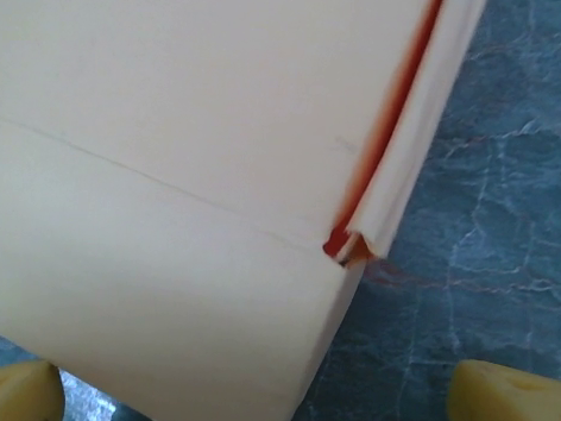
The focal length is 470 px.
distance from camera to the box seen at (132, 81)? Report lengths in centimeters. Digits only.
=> 9.2
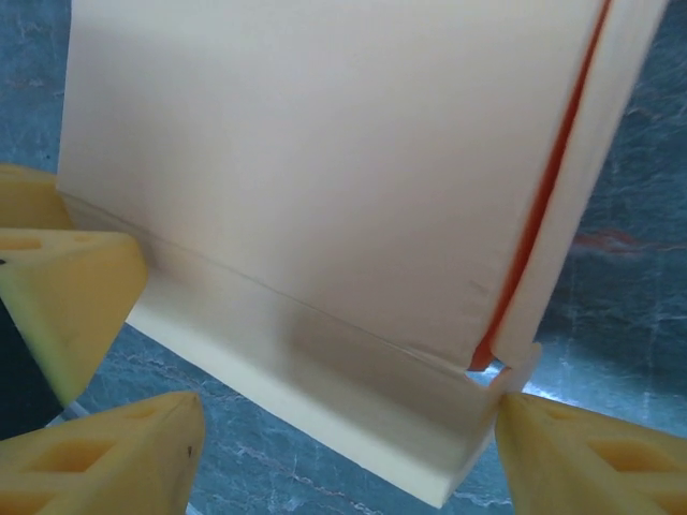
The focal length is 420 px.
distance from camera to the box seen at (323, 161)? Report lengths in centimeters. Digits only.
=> 8.7
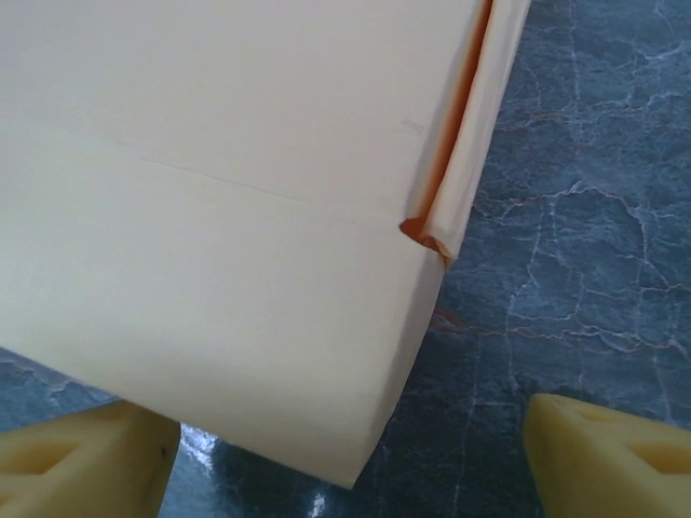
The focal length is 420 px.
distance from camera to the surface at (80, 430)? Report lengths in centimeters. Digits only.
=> 7.3
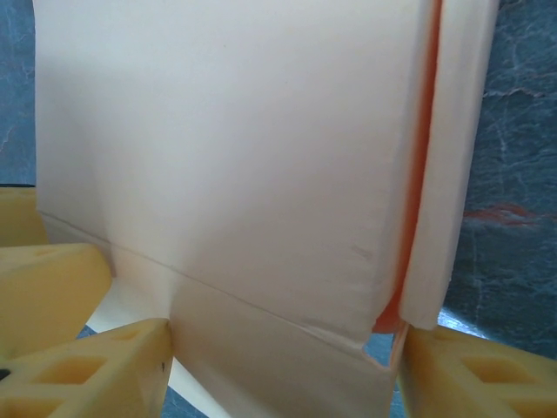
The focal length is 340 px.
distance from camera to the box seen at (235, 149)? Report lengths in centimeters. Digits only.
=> 7.9
